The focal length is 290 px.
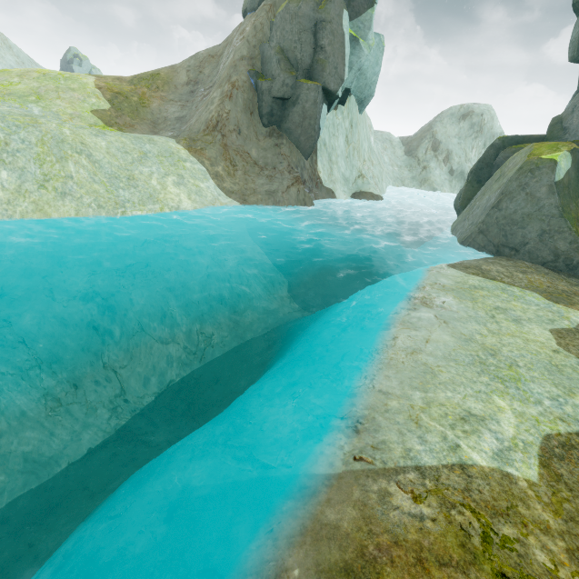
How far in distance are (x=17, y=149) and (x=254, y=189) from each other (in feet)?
40.9

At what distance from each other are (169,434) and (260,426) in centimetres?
753

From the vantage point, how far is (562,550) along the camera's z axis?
3.44 m

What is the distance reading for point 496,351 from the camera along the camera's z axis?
7374 mm

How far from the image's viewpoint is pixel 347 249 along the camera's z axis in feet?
79.3

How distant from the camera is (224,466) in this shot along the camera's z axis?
17.2 feet

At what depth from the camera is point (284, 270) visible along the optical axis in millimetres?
19702

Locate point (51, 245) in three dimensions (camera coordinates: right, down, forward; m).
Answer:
(-10.12, -1.85, 12.37)

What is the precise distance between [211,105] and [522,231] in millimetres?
22336

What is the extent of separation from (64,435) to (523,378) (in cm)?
1360

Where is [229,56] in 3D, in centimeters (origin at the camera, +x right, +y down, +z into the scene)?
(-491, -1903, 2378)

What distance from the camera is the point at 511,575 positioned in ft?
10.1

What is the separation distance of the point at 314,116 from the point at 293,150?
2.88 m

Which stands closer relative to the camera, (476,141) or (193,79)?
(193,79)

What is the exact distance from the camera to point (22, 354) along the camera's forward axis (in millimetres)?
9764

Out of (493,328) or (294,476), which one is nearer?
(294,476)

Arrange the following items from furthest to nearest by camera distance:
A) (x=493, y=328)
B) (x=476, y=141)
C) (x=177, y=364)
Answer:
(x=476, y=141)
(x=177, y=364)
(x=493, y=328)

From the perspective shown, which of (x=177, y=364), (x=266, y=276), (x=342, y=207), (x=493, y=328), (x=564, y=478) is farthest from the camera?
(x=342, y=207)

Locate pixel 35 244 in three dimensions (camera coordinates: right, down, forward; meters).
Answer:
(-10.57, -1.85, 12.14)

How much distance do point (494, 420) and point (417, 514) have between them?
2707mm

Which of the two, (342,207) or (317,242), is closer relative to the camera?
(317,242)

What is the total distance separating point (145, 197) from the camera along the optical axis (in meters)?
15.7

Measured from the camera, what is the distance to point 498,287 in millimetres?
11263
